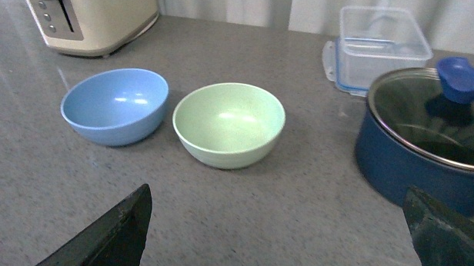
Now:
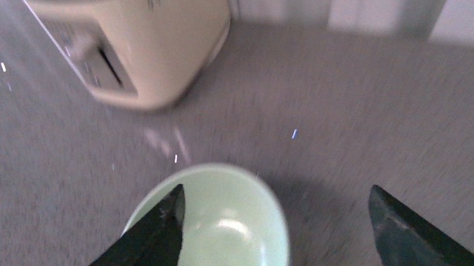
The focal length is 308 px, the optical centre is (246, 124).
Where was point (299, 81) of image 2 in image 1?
[199, 47]
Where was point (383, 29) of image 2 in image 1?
[260, 24]
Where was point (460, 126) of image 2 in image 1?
[290, 66]
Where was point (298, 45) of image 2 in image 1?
[203, 30]
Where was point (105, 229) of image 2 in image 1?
[49, 112]
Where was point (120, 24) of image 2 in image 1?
out of view
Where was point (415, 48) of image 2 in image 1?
[276, 34]
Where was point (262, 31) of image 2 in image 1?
[180, 22]
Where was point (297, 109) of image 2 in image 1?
[194, 59]
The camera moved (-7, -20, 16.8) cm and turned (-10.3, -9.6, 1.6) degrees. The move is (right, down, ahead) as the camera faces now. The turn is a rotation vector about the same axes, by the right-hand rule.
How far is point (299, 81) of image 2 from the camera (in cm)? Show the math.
In image 1: (199, 47)
Lens distortion: small
With the camera's turn undone = (199, 47) rotated by (10.3, 9.6, -1.6) degrees = (247, -13)
Disparity in y = -13 − 81 = -94 px
Pixels from centre = -13 − 124 = -137 px
Depth = (focal length × move down − pixels from centre × move ahead) / disparity = (308 × (-20) − (-137) × 16.8) / (-94) = (-6160 − (-2301.6)) / (-94) = -3858.4 / (-94) = 41.0 cm
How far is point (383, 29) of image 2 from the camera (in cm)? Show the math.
In image 1: (260, 24)
Lens distortion: small
With the camera's turn undone = (260, 24) rotated by (10.3, 9.6, -1.6) degrees = (312, -46)
Disparity in y = -46 − 29 = -75 px
Pixels from centre = -46 − 124 = -170 px
Depth = (focal length × move down − pixels from centre × move ahead) / disparity = (308 × (-20) − (-170) × 16.8) / (-75) = (-6160 − (-2856)) / (-75) = -3304 / (-75) = 44.1 cm
